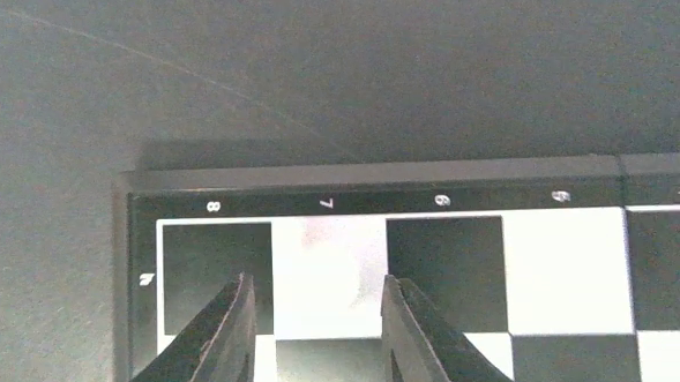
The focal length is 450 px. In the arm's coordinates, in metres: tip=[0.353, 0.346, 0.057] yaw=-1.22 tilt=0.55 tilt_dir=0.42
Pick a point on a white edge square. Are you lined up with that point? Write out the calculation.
White edge square: at (329, 251)
Spot straight below the gripper: (322, 278)
Offset right in the picture ≈ 0.003 m
Offset up in the picture ≈ 0.008 m
Picture right, in the arm's axes = (cos(yaw), sin(yaw)) = (cos(-1.22), sin(-1.22)) = (0.344, -0.939)
Picture up, in the arm's axes = (-sin(yaw), cos(yaw)) = (0.939, 0.344)
Move = offset right * picture right + offset up * picture up = 0.003 * (0.344, -0.939) + 0.008 * (0.939, 0.344) = (0.009, 0.000) m
Target = tip + move = (0.353, 0.346) + (0.009, 0.000) = (0.362, 0.346) m
Length of the move = sqrt(0.009^2 + 0.000^2) = 0.009 m
Lined up (within 0.02 m)? 0.009 < 0.02, so yes
